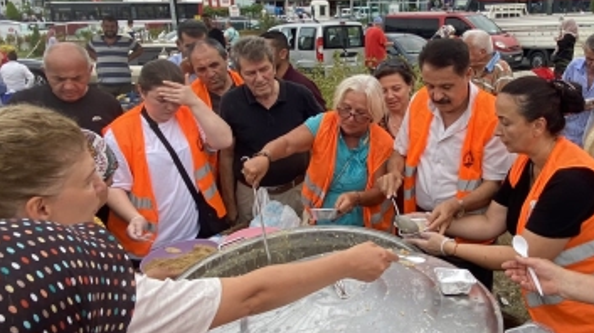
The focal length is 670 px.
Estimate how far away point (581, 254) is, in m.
1.947
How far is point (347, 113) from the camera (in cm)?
265.7
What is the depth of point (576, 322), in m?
1.906
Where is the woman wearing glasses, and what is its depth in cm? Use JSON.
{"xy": [340, 157], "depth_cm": 275.0}
